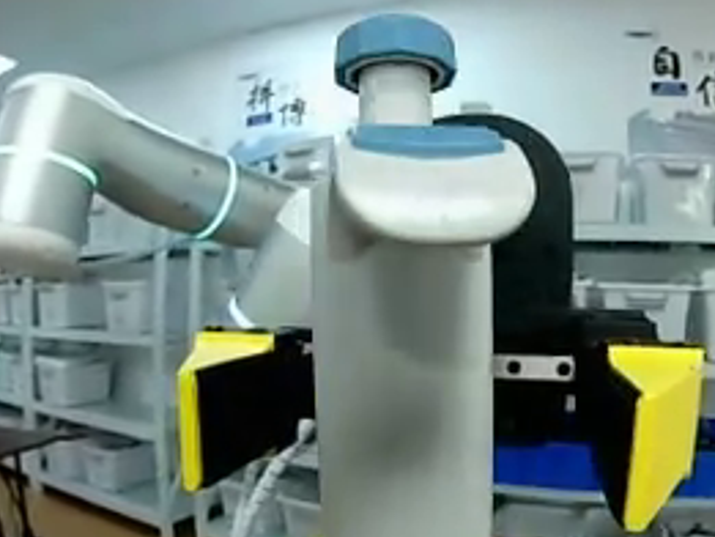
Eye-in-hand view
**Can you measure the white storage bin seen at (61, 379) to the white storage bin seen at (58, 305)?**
39.5 cm

